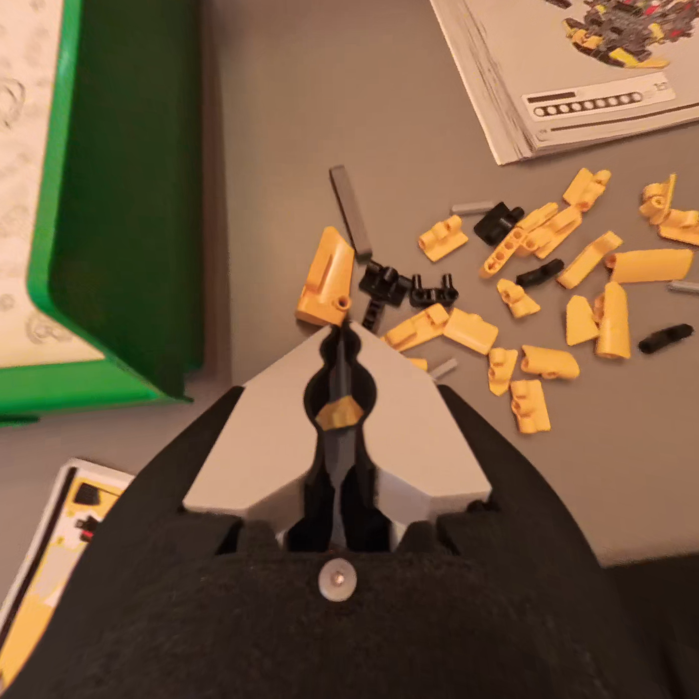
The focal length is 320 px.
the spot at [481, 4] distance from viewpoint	21cm
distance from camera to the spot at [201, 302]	16cm
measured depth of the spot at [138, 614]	4cm
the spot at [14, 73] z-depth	16cm
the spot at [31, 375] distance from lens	11cm
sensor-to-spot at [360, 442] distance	8cm
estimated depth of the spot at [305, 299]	16cm
